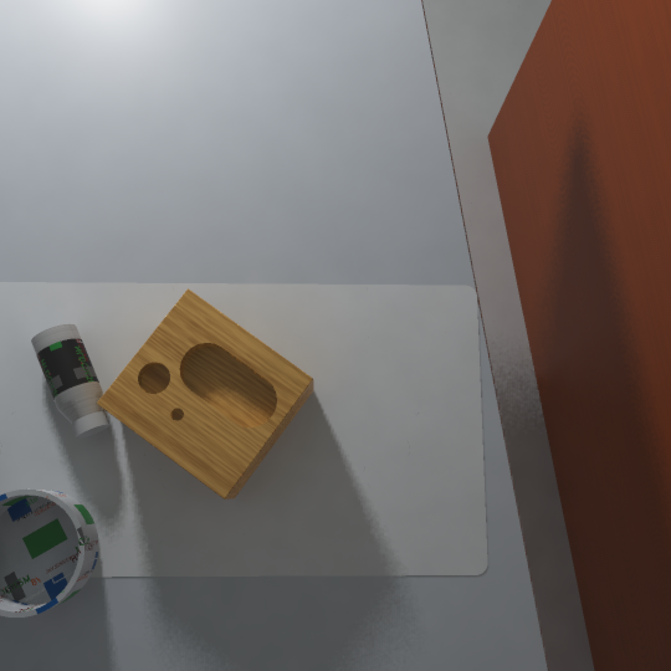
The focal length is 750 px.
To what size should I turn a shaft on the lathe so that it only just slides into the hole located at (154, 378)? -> 1.1in
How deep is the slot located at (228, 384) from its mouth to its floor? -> 0.7in
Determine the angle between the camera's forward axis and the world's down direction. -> 12°
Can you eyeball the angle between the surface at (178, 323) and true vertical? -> 90°
